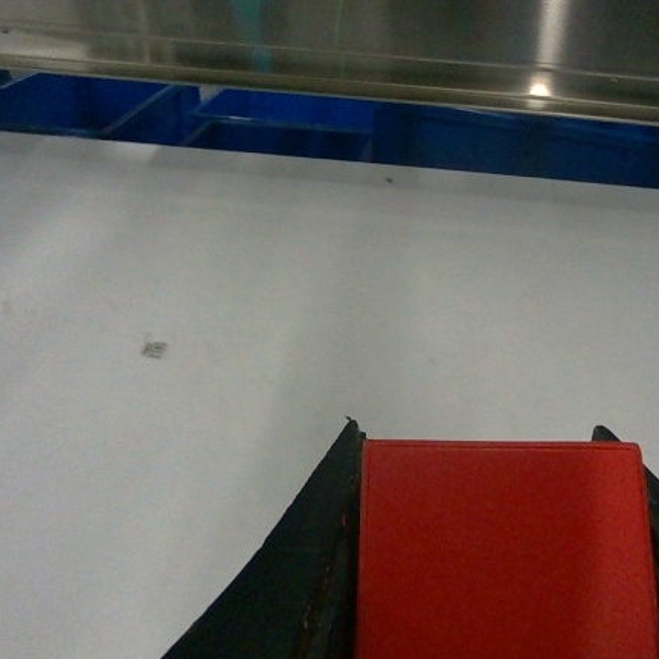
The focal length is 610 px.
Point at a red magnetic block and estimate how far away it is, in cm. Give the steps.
Location: (504, 548)
Opposite edges: (360, 549), (650, 549)
Size in pixels = 650 - 360 = 290 px
Physical size ≈ 3.5 cm
Depth = focal length · physical size / size in pixels = 610 · 3.5 / 290 = 7.4 cm
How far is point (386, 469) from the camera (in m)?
0.074
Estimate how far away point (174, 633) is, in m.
0.268
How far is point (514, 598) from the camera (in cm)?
6.7
